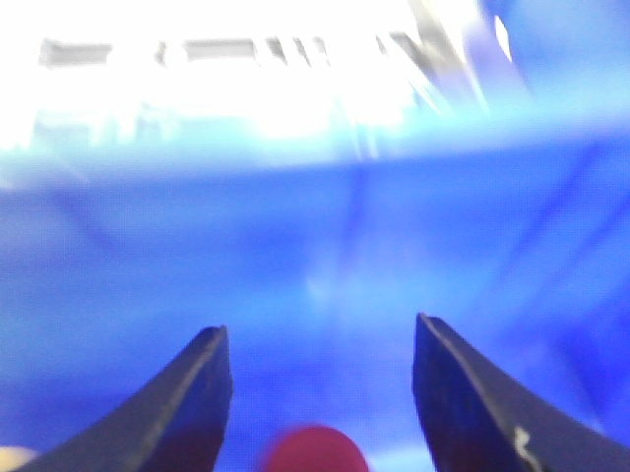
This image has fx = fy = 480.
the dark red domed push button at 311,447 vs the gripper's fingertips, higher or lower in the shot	lower
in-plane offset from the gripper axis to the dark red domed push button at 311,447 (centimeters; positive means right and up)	[-0.3, -5.7]
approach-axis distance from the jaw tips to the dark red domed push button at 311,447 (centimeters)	2.9
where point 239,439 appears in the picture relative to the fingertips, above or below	below
